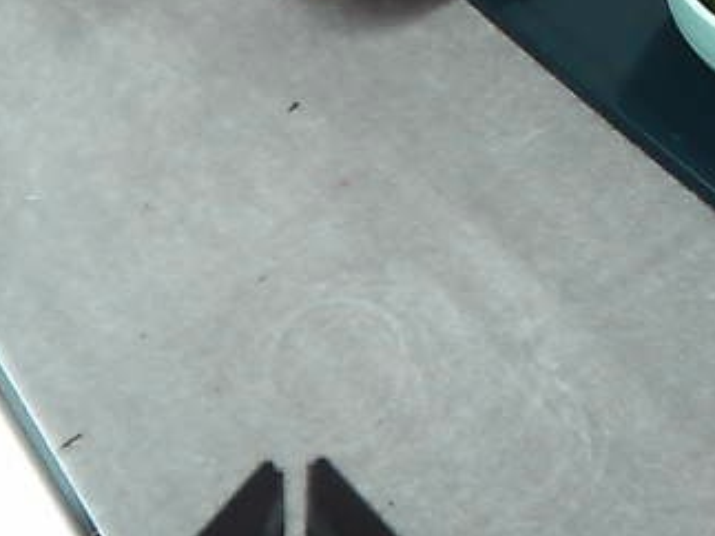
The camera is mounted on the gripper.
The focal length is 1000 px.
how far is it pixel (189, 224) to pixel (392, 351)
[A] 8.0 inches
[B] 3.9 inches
B

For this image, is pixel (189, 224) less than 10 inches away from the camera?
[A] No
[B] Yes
A

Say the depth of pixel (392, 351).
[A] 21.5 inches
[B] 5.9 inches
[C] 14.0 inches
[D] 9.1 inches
C

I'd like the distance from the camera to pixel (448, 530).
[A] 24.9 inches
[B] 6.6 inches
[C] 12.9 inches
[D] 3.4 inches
C

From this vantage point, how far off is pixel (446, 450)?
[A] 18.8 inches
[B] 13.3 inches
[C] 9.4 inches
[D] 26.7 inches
B

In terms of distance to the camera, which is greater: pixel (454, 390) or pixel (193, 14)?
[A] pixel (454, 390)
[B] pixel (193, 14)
B

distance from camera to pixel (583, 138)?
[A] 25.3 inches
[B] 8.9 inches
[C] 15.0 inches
C

